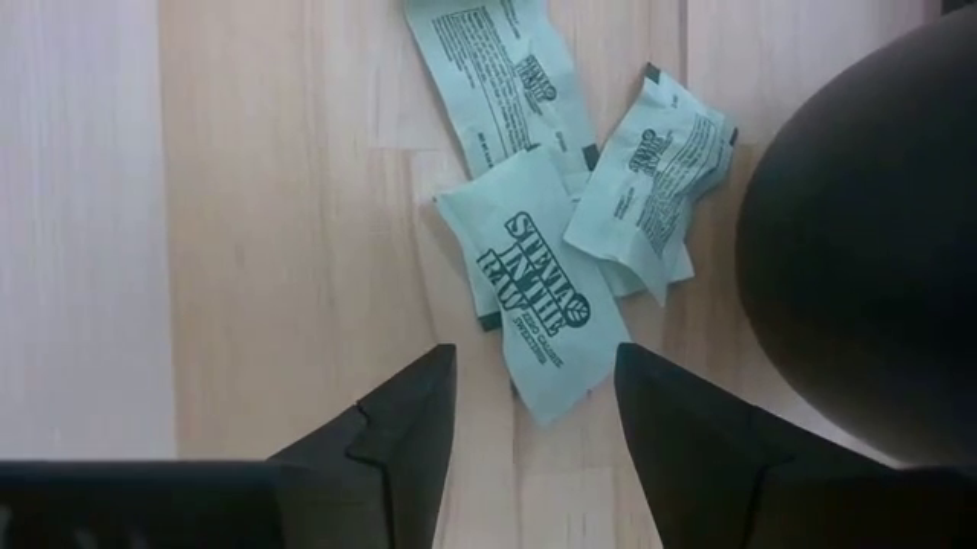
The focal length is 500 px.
How far is the light green Stevia sachet located at column 538, row 302 from the end of the gripper fingers? (in centimetres)

1.9 centimetres

